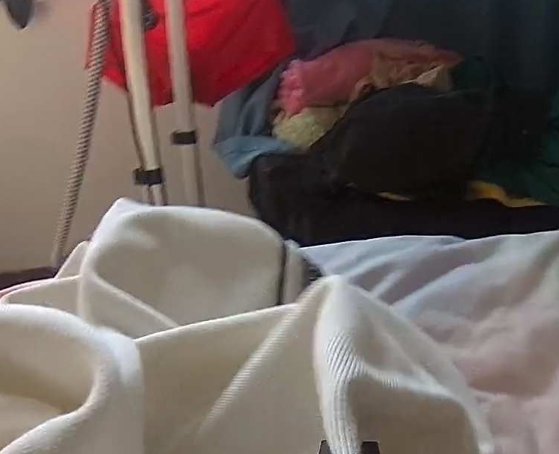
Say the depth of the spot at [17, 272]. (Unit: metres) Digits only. 1.58
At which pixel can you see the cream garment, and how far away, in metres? [62, 368], 0.16 m
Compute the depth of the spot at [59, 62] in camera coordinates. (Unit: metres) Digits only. 1.33
